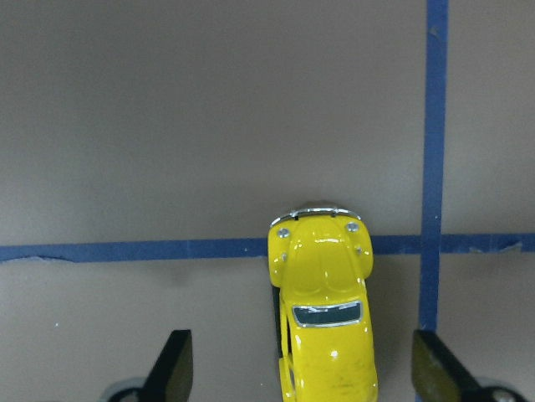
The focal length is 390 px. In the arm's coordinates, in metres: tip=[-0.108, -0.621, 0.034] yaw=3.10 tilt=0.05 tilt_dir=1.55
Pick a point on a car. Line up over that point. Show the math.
Car: at (327, 327)
Going straight down, the gripper lands at: (299, 341)
Error right in the picture ≈ 0.012 m
Error up in the picture ≈ 0.006 m
Picture right, in the arm's axes = (cos(yaw), sin(yaw)) = (cos(3.10), sin(3.10)) = (-0.999, 0.042)
Picture up, in the arm's axes = (-sin(yaw), cos(yaw)) = (-0.042, -0.999)
Move = error right × picture right + error up × picture up = 0.012 × (-0.999, 0.042) + 0.006 × (-0.042, -0.999) = (-0.012, -0.005) m
New position = tip + move = (-0.108, -0.621) + (-0.012, -0.005) = (-0.120, -0.626) m
Length of the move = √((-0.012)² + (-0.005)²) = 0.013 m
Lined up already (within 0.02 m)? 0.013 < 0.02, so yes
